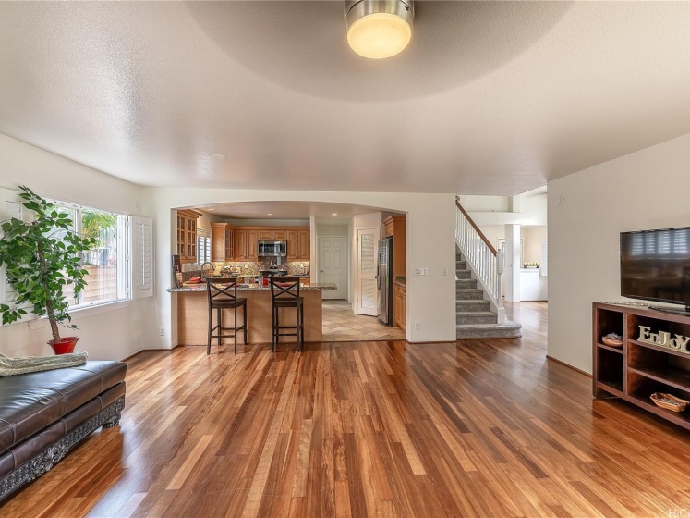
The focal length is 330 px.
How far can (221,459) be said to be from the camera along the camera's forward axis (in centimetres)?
224

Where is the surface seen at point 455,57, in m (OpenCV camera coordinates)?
(0.58, -1.04, 1.68)

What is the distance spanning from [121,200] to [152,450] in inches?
134

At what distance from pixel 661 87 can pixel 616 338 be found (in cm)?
216

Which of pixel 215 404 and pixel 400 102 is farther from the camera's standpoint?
pixel 215 404

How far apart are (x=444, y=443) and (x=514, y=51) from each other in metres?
2.48

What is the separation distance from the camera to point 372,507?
69.3 inches

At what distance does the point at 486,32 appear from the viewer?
4.89 ft

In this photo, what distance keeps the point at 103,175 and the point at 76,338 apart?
2028 mm

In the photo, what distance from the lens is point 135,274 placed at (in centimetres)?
465

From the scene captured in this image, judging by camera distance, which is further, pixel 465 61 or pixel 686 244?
pixel 686 244

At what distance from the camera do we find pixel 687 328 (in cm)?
272

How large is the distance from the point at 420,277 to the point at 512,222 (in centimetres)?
559

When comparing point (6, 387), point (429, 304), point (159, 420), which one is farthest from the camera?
point (429, 304)

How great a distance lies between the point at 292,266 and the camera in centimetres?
936

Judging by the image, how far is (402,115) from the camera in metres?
2.39

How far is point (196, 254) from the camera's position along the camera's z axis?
7055 mm

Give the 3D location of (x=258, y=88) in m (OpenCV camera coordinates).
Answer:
(-0.53, -1.05, 2.05)

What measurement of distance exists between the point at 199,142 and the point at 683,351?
4254mm

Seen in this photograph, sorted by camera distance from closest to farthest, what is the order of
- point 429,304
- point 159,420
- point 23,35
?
point 23,35, point 159,420, point 429,304

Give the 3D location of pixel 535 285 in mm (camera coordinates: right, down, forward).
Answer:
(5873, 810, 9932)

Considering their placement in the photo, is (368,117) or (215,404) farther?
(215,404)

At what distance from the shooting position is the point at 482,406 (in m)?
2.97
